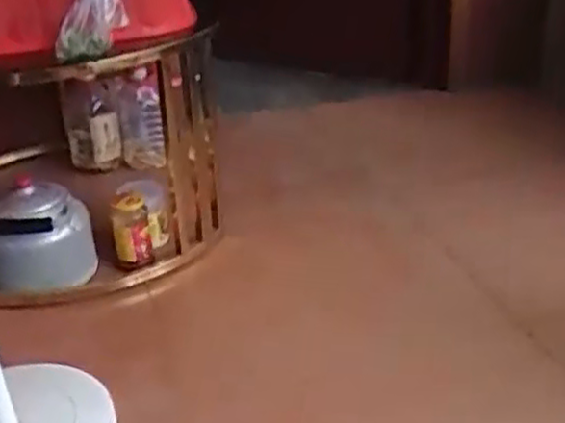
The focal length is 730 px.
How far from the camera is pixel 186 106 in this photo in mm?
1386

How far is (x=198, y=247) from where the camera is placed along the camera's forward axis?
142.4cm

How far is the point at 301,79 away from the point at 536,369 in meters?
1.356

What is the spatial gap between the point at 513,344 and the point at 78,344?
741 millimetres

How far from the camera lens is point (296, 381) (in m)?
1.161

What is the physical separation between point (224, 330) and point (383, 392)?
29.5 cm

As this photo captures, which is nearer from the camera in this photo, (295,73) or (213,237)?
(213,237)

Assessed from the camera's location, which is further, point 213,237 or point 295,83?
point 295,83

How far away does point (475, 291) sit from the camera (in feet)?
3.855

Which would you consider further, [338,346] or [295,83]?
[295,83]

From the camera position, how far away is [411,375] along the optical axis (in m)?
1.137

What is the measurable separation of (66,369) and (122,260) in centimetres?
31.2

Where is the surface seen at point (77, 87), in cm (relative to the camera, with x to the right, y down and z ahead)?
(-46.1, -27.8, 163.8)

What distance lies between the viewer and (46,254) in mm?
1328

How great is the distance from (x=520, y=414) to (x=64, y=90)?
3.865ft

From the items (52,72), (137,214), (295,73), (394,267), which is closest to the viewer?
(52,72)

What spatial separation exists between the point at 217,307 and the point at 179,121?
0.389 meters

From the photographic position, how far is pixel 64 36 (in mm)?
1126

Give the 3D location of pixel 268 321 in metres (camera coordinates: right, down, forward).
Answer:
(-0.025, 0.189, 1.246)

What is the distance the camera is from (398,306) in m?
1.214

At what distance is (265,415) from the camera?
113.9 cm

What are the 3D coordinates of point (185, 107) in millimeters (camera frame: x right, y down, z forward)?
(-186, -200, 1390)

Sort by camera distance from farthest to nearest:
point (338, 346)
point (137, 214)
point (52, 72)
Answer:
point (137, 214), point (338, 346), point (52, 72)
